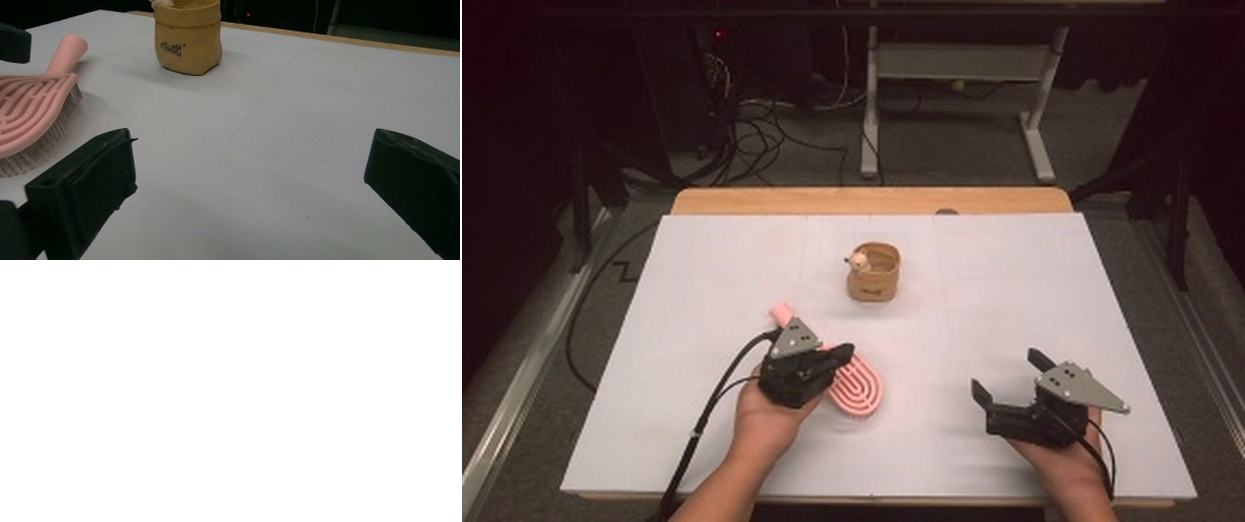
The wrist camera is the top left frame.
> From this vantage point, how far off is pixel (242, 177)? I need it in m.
0.167 m
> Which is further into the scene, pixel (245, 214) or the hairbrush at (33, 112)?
The hairbrush at (33, 112)
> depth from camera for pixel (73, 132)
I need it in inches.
8.2 in
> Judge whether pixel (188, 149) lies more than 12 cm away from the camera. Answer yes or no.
Yes
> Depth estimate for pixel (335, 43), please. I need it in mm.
368 mm
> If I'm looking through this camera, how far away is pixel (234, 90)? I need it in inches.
10.2 in
